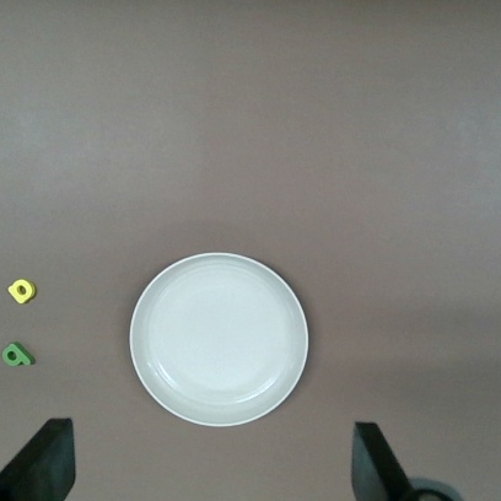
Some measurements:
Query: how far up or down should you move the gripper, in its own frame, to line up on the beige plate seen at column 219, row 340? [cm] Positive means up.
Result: -7.7
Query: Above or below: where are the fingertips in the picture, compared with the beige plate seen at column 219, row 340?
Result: below
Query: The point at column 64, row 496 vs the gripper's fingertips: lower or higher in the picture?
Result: lower
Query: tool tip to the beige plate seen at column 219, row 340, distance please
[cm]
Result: 38.6
